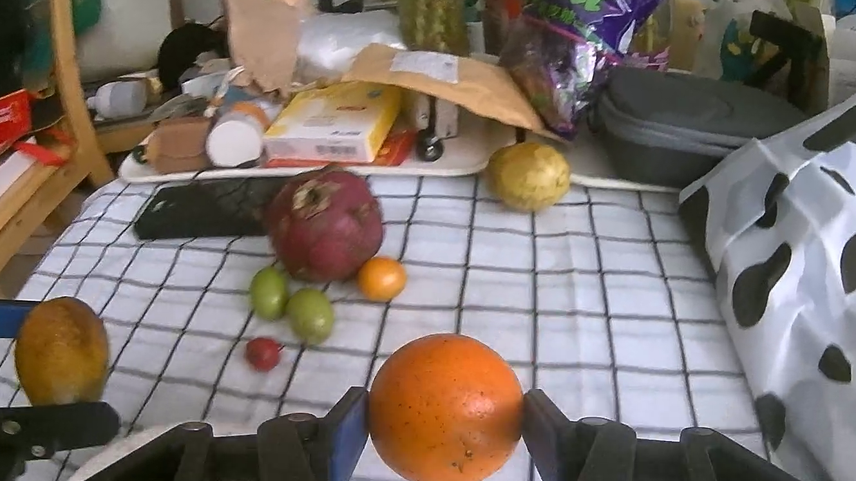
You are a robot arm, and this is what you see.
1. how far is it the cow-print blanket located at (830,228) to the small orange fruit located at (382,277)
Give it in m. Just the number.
0.293
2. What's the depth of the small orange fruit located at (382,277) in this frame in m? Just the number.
0.299
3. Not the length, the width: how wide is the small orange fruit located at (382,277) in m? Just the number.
0.030
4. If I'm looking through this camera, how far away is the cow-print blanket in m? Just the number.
0.235
